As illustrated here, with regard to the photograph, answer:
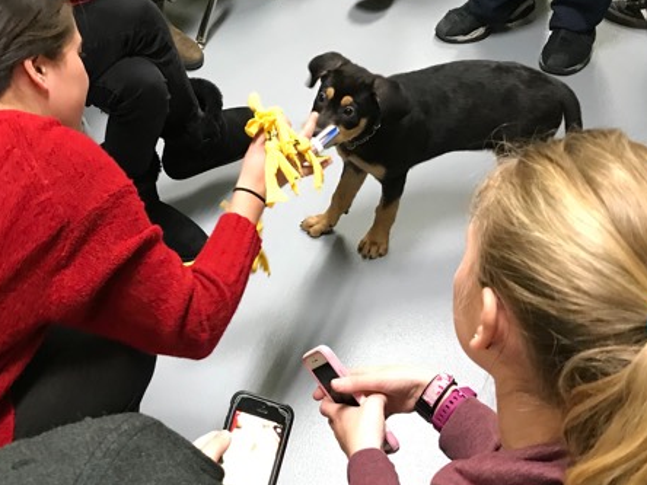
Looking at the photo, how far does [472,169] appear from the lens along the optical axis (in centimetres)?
234

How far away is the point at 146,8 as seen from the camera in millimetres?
1847

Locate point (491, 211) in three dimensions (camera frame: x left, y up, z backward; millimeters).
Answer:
(-179, 34, -895)

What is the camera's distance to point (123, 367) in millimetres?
1323

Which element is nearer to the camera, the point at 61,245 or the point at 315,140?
the point at 61,245

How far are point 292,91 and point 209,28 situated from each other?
0.49 m

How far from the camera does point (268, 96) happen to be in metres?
2.50

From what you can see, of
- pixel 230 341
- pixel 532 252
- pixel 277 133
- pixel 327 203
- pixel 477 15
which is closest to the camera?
pixel 532 252

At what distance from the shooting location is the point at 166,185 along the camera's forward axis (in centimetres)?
227

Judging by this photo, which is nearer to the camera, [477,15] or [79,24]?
[79,24]

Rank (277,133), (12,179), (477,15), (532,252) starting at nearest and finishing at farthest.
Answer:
1. (532,252)
2. (12,179)
3. (277,133)
4. (477,15)

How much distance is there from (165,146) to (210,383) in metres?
0.67

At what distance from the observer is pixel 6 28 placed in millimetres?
1188

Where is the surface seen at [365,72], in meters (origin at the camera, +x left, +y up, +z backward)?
(-0.09, 0.39, -1.85)

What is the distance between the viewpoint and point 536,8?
9.29ft

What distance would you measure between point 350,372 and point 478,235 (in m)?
0.54

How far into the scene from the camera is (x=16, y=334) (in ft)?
3.56

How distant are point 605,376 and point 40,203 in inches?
27.8

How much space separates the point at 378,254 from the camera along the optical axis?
6.83ft

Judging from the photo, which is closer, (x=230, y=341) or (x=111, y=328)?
(x=111, y=328)

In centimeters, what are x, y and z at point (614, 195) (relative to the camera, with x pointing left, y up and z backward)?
(-28, 5, -83)

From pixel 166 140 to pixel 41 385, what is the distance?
102cm

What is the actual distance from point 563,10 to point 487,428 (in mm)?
1673
